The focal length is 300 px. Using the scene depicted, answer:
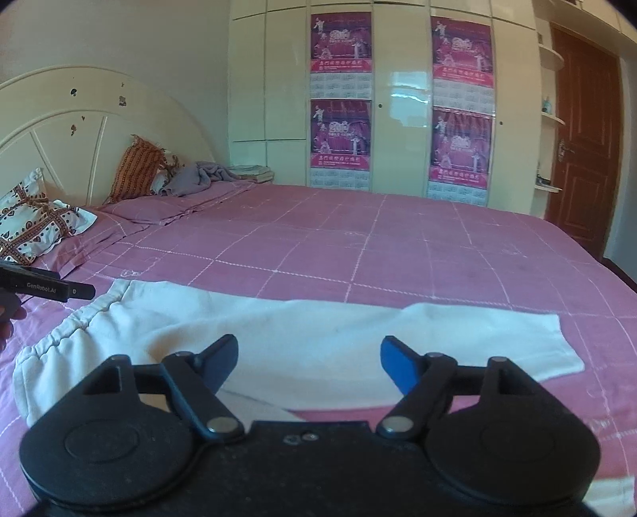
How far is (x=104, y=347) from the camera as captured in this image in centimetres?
35.4

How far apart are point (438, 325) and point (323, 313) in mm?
177

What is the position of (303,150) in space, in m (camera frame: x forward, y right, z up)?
(1.803, -0.061, 0.776)

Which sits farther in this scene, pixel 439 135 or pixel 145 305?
pixel 439 135

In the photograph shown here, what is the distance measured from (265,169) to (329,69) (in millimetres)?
776

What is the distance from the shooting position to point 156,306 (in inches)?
17.67

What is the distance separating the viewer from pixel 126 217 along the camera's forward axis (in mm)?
863

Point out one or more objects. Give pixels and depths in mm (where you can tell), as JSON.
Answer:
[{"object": "orange cushion", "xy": [135, 167], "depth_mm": 1049}, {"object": "crumpled grey cloth", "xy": [199, 175], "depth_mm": 1245}, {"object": "brown door", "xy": [585, 139]}, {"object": "pink checked bedspread", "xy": [358, 247], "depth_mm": 676}, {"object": "white headboard", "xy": [80, 119], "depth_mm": 783}]

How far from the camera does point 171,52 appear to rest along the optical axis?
3.734 ft

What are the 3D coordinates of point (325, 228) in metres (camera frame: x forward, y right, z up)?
(0.800, 0.034, 0.115)

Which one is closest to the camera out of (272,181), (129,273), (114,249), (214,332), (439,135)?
(214,332)

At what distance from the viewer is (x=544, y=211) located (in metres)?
1.828

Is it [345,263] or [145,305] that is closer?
[145,305]

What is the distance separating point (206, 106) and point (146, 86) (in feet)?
1.780

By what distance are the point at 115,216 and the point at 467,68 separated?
1932mm

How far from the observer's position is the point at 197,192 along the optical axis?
118.8 cm

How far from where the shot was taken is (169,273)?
0.585 metres

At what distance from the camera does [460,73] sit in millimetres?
1296
